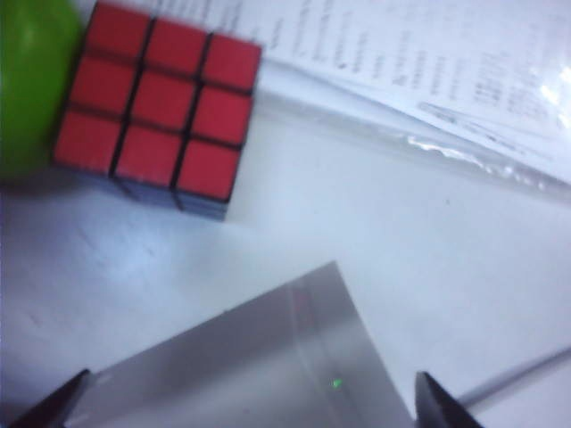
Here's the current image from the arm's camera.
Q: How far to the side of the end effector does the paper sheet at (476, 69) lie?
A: Right: 10.1 centimeters
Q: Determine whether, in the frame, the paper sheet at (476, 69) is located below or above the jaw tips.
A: Above
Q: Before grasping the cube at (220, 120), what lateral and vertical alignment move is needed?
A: Left: 1.5 centimeters, then up: 4.2 centimeters
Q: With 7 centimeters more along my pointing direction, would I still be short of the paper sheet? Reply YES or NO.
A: YES
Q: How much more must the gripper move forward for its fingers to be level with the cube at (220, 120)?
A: 6.7 centimeters
